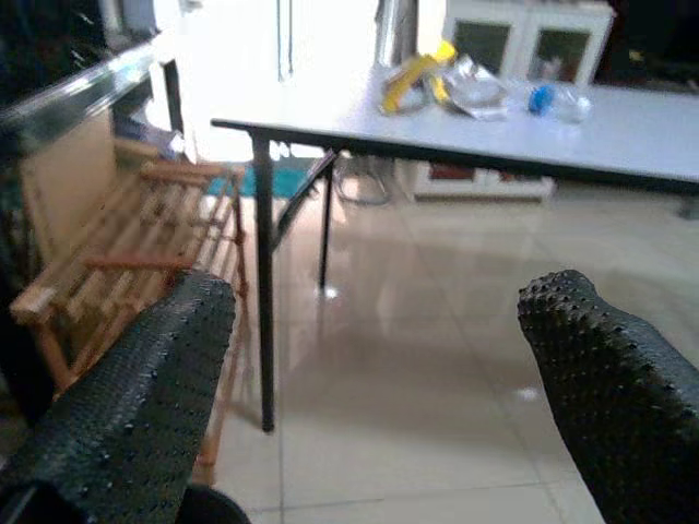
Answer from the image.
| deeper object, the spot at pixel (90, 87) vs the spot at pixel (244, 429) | spot at pixel (244, 429) |
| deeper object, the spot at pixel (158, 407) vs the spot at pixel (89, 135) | spot at pixel (89, 135) |
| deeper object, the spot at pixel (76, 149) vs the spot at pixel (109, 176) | spot at pixel (109, 176) |
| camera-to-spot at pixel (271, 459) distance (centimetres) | 92.4 |
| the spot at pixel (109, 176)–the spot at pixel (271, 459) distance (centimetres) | 72.4 |
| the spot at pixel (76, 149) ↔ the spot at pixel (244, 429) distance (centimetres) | 66.7 |
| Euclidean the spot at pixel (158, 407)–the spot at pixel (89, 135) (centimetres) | 101.0 |
